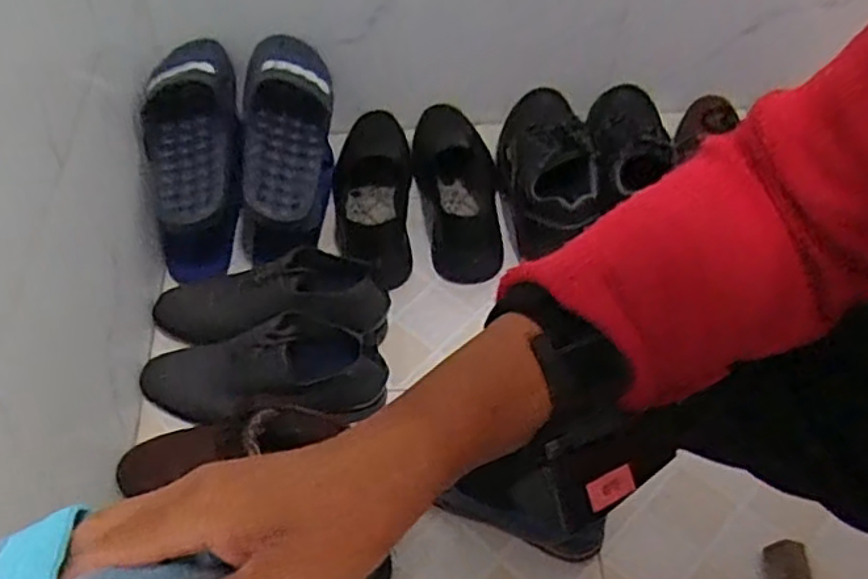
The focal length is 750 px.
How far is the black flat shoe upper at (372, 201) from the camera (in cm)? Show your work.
Opposite edges: (384, 111), (383, 289)
True size ~ 23.2 cm
Apparent size = sqrt((384 - 383)**2 + (289 - 111)**2) = 178 px
Depth = focal length * true size / apparent size = 750 * 23.2 / 178 = 97.8 cm
